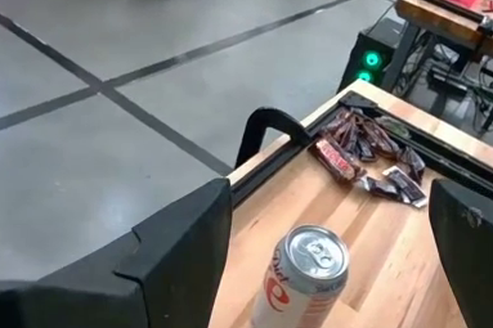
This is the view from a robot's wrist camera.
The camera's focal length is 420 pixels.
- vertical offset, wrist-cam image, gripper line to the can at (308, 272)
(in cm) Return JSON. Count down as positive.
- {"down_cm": 16}
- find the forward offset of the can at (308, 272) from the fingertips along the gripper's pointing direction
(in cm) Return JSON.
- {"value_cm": 17}
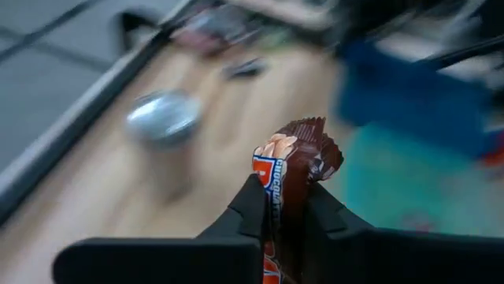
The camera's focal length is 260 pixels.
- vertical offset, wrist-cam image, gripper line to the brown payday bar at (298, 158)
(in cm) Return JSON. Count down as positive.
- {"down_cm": -2}
